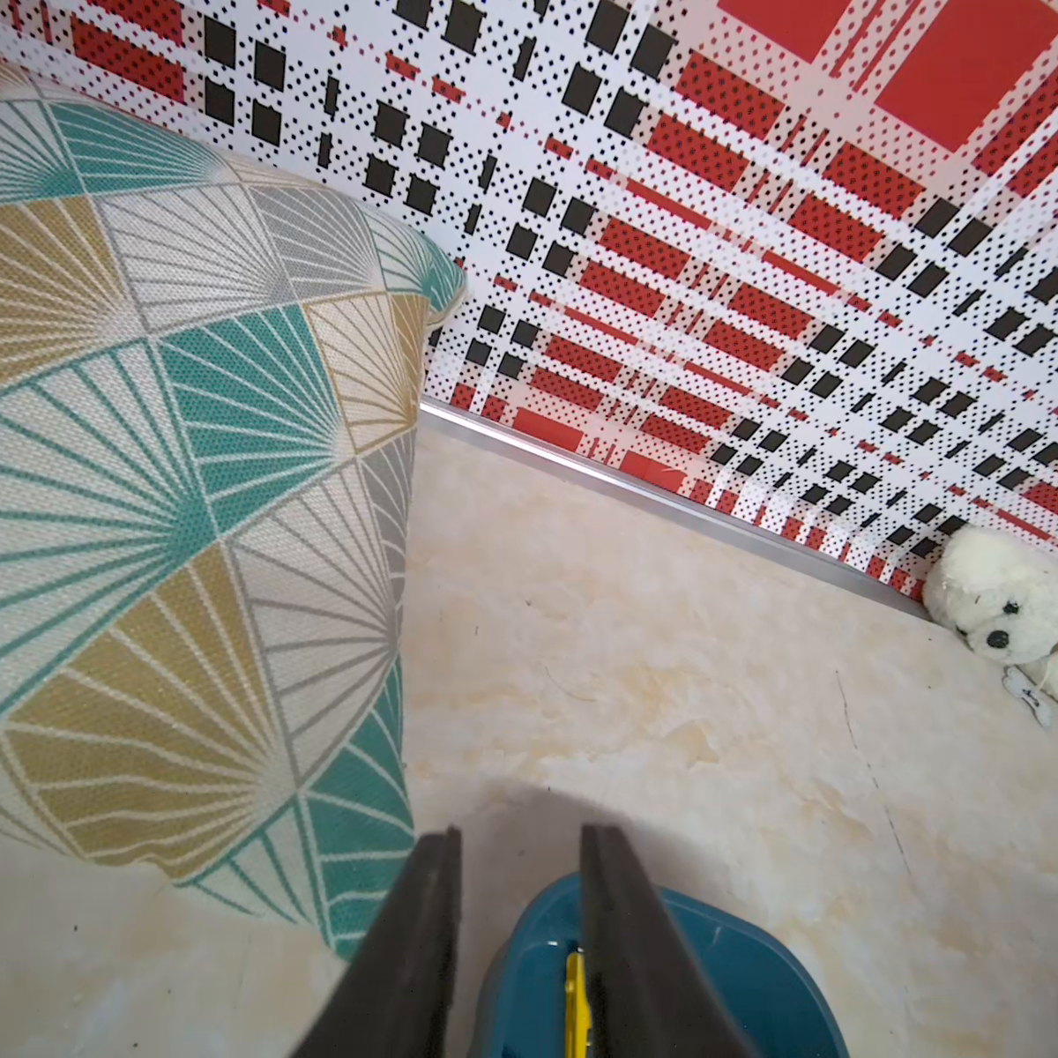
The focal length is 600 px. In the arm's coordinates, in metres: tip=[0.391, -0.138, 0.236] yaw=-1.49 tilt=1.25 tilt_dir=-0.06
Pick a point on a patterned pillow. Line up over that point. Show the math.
Patterned pillow: pixel (40, 350)
Spot straight below the gripper: (302, 1021)
Error right in the image ≈ -0.137 m
Error up in the image ≈ 0.134 m
Image right, in the arm's axes = (cos(yaw), sin(yaw)) = (cos(-1.49), sin(-1.49)) = (0.081, -0.997)
Image up, in the arm's axes = (-sin(yaw), cos(yaw)) = (0.997, 0.081)
Move = error right × image right + error up × image up = -0.137 × (0.081, -0.997) + 0.134 × (0.997, 0.081) = (0.123, 0.147) m
Goal = tip + move = (0.391, -0.138) + (0.123, 0.147) = (0.514, 0.009) m
Distance to move = √(0.123² + 0.147²) = 0.192 m
Lined up before moving (within 0.02 m)? 0.192 ≥ 0.02, so no
